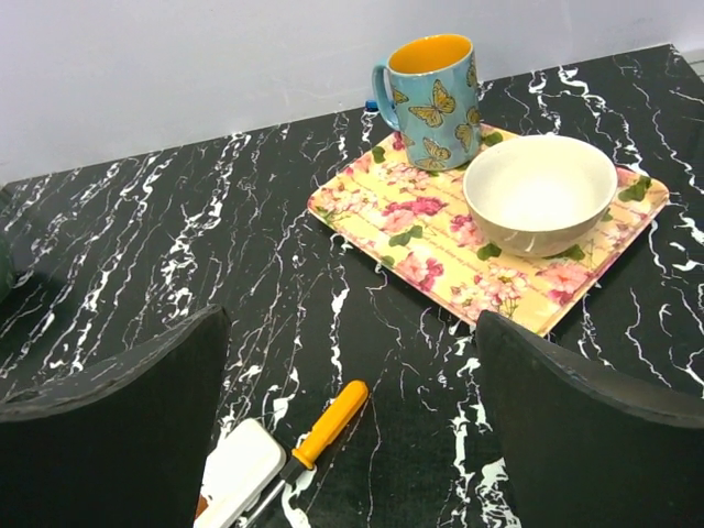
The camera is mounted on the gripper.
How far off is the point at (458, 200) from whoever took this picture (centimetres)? 44.0 centimetres
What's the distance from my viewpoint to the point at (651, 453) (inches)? 2.5 inches
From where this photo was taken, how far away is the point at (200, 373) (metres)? 0.117 metres
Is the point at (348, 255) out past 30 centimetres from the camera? yes
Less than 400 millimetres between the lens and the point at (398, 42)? no
